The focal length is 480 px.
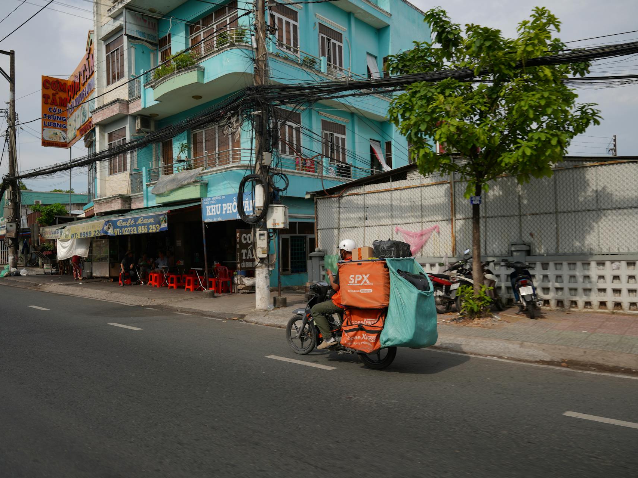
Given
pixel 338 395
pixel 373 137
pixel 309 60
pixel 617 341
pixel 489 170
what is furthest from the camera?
pixel 373 137

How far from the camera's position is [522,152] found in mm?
8144

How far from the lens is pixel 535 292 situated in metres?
9.38

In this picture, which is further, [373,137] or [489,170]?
[373,137]

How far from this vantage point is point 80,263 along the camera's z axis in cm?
2397

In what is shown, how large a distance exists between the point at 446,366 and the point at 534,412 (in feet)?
6.35

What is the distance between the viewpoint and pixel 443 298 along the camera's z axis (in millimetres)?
10545

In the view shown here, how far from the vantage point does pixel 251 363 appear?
6.53 m

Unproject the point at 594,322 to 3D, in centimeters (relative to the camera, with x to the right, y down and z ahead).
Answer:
(508, 154, 893)

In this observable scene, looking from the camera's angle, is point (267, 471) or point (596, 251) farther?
point (596, 251)

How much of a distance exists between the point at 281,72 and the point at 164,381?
1296 centimetres

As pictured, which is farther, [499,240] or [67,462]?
[499,240]

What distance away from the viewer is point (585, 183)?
10.2 metres

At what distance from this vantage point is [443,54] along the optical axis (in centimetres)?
968

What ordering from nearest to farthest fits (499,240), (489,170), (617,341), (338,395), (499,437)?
(499,437), (338,395), (617,341), (489,170), (499,240)

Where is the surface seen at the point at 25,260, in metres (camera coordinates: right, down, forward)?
(-23.44, 1.69, 37.82)

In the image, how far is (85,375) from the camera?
588cm

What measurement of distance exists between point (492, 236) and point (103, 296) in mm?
12945

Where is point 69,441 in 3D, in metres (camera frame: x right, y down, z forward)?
(-2.02, 1.64, 3.83)

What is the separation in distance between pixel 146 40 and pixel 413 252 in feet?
50.2

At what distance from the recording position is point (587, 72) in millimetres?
9175

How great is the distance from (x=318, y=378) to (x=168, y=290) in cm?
1289

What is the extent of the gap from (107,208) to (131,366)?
1763 centimetres
